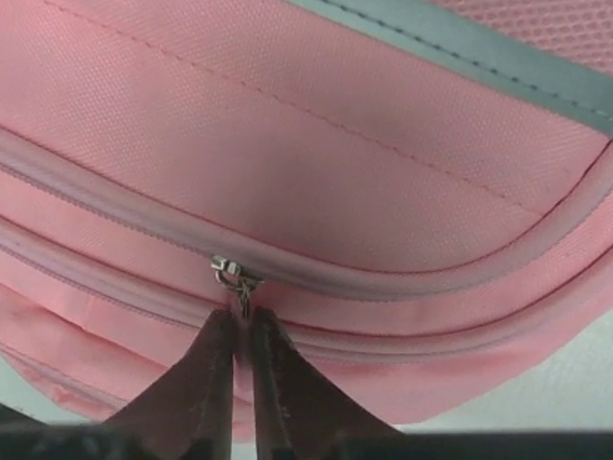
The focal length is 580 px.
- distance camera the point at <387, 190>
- 5.4 in.
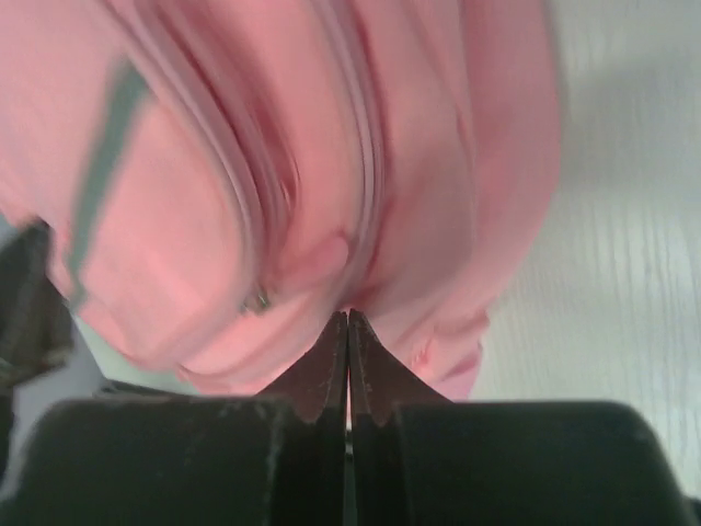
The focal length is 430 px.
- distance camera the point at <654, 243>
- 7.5 in.
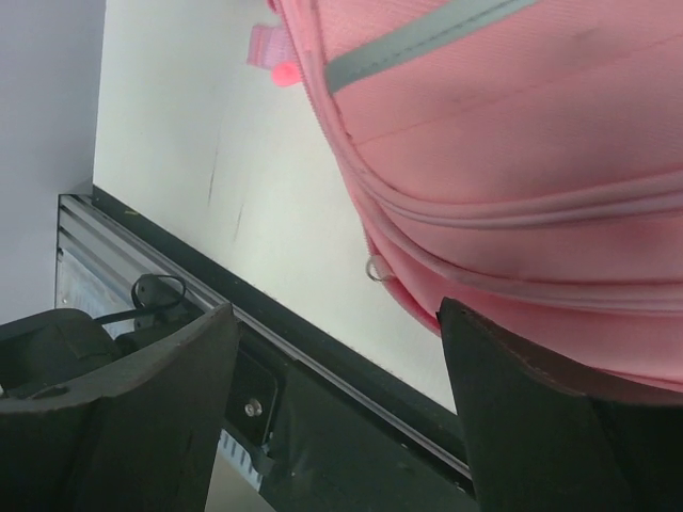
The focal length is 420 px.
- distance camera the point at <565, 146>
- 5.0 in.
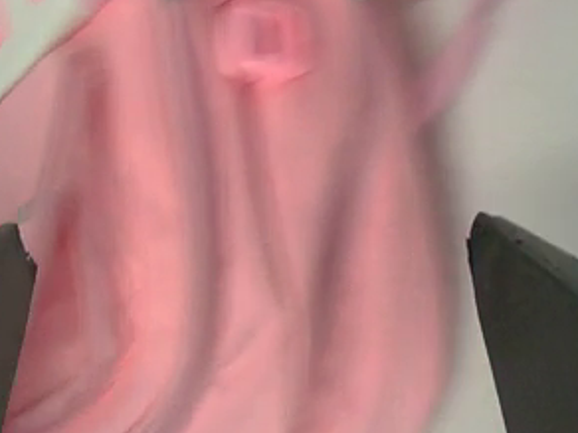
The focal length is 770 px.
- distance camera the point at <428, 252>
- 14.0 in.
